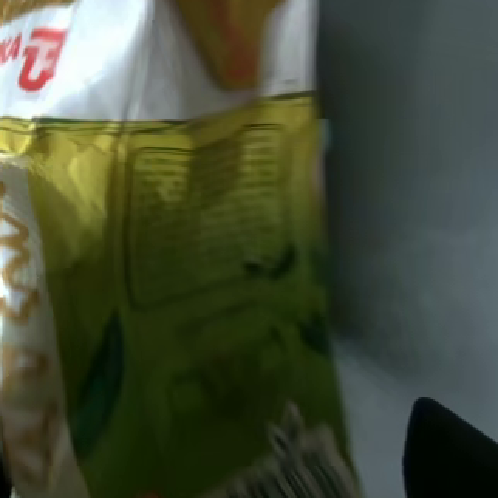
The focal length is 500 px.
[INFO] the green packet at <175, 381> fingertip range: 22 millimetres
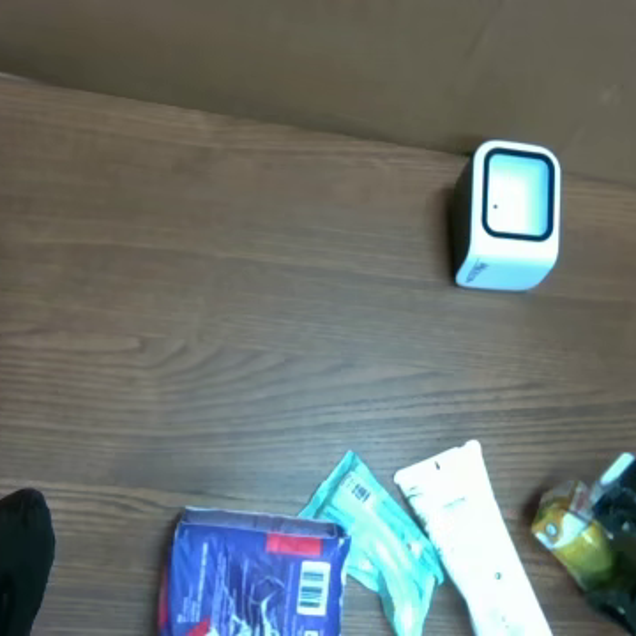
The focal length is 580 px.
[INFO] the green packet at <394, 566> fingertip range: 373 millimetres
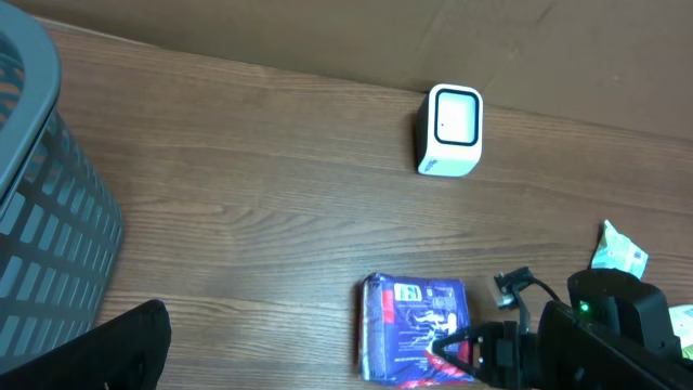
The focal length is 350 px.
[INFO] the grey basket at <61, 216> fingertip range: 303 millimetres
